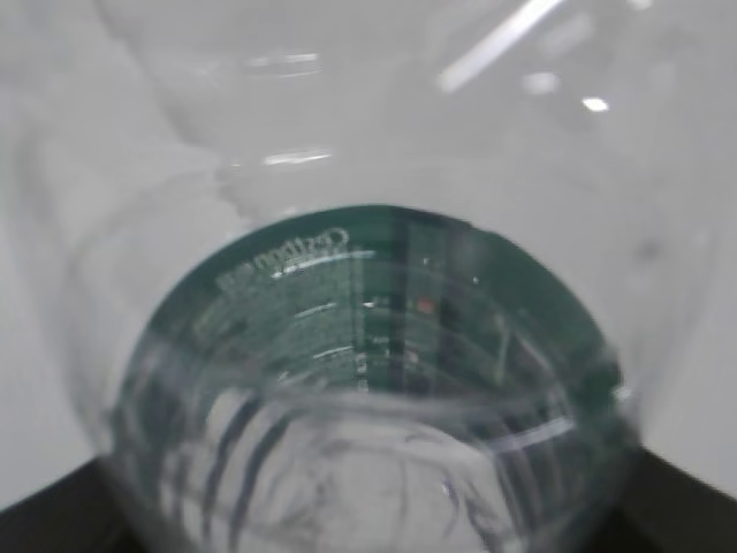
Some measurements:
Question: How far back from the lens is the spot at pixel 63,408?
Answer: The depth is 32.3 cm.

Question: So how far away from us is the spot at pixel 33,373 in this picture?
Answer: 32.6 cm.

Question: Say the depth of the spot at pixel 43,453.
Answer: Roughly 30.0 cm.

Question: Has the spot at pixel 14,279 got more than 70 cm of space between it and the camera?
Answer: no

